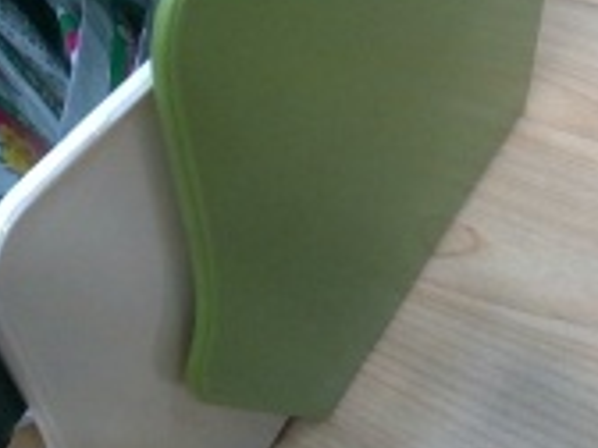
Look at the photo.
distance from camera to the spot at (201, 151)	3 in.
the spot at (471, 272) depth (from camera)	8 in.
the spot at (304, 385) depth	6 in.
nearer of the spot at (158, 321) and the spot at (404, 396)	The spot at (158, 321).
